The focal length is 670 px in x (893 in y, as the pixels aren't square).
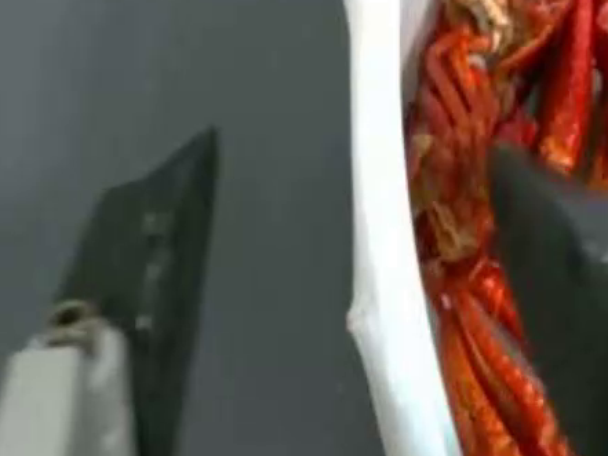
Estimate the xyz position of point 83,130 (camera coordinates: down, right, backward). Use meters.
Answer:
(-0.019, -0.055, -0.168)

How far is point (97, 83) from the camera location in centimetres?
17.1

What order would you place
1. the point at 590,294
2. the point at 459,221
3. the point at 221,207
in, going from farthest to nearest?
the point at 221,207 > the point at 459,221 > the point at 590,294

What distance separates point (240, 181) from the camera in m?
0.172

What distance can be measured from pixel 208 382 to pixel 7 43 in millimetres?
83

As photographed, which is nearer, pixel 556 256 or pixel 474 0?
pixel 556 256

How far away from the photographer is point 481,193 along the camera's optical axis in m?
0.145

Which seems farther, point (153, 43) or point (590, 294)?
point (153, 43)

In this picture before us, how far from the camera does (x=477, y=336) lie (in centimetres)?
14.6

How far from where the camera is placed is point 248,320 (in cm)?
16.5

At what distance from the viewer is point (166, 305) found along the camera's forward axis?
91mm

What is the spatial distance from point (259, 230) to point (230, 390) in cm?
3.1

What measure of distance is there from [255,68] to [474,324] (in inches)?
3.01

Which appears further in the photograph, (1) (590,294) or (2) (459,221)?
(2) (459,221)

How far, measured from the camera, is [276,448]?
0.526 feet

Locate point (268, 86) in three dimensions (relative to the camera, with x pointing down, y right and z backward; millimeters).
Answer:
(-29, -9, -178)

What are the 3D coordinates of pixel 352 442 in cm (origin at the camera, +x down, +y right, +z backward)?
(3.9, 1.2, -16.3)

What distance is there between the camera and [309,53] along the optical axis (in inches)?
7.16

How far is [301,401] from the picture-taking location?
16.3 cm

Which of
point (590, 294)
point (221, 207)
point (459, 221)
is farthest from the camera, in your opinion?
point (221, 207)

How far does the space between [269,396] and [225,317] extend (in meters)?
0.018

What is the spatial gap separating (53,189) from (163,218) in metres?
0.078

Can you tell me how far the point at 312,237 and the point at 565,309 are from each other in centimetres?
8.3
